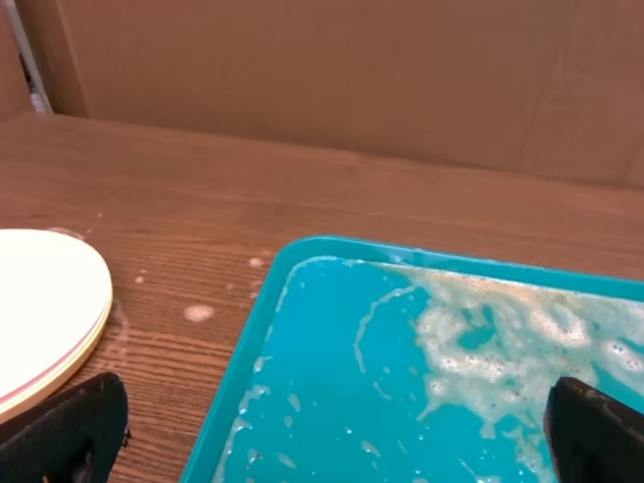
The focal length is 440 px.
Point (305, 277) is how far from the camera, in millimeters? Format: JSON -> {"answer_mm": 377}
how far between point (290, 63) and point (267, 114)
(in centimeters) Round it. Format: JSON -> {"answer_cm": 8}
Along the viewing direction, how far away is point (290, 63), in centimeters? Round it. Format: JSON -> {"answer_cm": 58}
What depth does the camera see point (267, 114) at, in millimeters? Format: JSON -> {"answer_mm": 631}
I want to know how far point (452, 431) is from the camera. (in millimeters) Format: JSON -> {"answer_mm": 264}
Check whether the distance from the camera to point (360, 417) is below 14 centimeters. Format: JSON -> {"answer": false}
